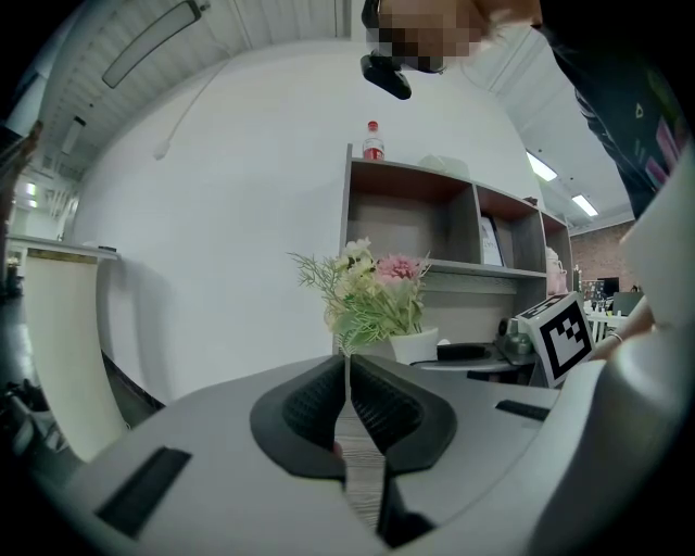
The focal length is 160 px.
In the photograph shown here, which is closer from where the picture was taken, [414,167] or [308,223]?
[414,167]

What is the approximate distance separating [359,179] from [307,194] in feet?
0.537

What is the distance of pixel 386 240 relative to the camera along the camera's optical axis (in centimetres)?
44.7

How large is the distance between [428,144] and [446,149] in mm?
76

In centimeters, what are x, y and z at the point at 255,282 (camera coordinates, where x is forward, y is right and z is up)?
(43.9, -26.7, -1.5)

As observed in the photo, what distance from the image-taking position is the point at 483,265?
30.3cm

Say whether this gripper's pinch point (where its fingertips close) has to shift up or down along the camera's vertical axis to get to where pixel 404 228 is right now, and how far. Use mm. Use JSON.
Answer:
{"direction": "up", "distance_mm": 195}

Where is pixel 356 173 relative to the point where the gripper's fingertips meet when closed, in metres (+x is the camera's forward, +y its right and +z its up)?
(0.245, 0.014, 0.306)

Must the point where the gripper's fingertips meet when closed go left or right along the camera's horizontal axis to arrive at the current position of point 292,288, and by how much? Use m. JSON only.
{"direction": "left", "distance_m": 0.160}

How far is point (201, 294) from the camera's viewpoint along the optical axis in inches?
17.20

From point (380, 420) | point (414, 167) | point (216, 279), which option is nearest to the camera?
point (380, 420)

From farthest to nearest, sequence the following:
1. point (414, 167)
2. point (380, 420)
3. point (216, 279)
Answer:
point (216, 279)
point (414, 167)
point (380, 420)

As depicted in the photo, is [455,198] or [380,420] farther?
[455,198]

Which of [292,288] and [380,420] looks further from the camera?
[292,288]

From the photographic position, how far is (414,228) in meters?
0.446

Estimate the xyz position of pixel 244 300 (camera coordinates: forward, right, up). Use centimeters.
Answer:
(43.7, -30.5, -6.7)

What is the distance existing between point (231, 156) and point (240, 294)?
0.512m

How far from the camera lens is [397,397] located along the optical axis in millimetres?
61

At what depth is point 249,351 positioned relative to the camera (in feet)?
1.408

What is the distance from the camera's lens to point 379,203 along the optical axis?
0.448 meters

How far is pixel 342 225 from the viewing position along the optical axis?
30.8 centimetres

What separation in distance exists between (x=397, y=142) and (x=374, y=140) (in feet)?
0.405

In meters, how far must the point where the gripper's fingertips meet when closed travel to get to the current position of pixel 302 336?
0.366

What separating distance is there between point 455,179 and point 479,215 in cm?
10.5

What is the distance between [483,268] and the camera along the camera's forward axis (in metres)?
0.302

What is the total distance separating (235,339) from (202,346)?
159mm

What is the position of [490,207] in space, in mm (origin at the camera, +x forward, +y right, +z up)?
(399, 452, 222)
